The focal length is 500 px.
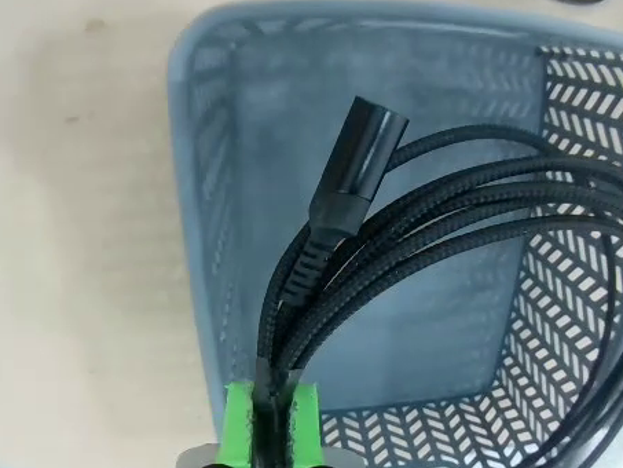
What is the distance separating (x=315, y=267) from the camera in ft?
0.394

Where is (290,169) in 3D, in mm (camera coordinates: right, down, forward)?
(-12, -39, 299)

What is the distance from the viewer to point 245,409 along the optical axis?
0.408 feet

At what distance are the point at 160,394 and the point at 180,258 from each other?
12.0 cm

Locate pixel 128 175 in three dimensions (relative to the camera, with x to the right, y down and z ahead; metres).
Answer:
(-0.113, -0.038, 0.294)

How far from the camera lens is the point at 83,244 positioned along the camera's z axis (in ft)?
1.010

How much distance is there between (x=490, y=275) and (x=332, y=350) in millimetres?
128

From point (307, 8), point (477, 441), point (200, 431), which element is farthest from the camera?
point (200, 431)

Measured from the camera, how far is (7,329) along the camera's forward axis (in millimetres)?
325

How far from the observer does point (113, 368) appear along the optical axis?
13.73 inches

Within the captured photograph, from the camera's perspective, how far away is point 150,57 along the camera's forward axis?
10.54 inches

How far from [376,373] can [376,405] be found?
3.3 cm

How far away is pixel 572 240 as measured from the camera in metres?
0.275

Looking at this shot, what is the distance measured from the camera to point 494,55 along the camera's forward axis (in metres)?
0.281

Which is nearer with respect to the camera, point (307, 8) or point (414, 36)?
point (307, 8)

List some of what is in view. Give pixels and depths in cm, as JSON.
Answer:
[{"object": "basket", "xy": [201, 189], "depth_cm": 18.6}]

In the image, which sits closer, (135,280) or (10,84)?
(10,84)

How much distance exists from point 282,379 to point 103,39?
9.12 inches
